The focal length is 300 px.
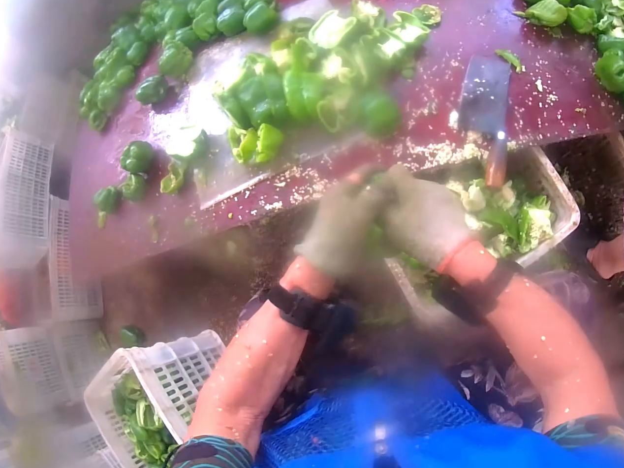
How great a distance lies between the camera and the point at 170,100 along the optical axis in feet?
2.163

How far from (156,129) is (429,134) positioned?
24.85 inches

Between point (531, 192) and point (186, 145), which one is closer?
point (531, 192)

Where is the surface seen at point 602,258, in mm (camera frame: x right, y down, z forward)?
(690, 57, 477)

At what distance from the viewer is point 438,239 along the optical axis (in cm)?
27.5

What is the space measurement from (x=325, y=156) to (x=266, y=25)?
1.204 feet

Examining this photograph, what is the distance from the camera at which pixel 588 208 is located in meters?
0.549

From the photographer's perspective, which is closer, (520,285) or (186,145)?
(520,285)

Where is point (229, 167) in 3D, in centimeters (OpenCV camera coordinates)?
(-16.6, -12.9, 57.6)

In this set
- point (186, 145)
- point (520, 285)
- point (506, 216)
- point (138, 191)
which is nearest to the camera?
point (520, 285)

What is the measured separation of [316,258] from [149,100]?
64.5 cm

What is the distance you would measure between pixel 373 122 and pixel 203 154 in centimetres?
34.4

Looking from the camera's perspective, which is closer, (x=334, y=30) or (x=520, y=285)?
(x=520, y=285)

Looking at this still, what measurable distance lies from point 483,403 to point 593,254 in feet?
1.843

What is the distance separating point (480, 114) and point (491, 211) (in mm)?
168

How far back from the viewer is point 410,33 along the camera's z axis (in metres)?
0.440

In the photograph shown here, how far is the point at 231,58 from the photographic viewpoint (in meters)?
0.609

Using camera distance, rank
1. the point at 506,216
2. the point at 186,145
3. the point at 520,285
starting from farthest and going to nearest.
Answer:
the point at 186,145 → the point at 506,216 → the point at 520,285

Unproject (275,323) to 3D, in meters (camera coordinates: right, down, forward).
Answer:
(-0.038, 0.089, 0.295)

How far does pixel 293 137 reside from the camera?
1.757 ft

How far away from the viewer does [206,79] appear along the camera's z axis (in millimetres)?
629

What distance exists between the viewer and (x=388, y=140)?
47.7cm

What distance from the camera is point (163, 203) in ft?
2.019
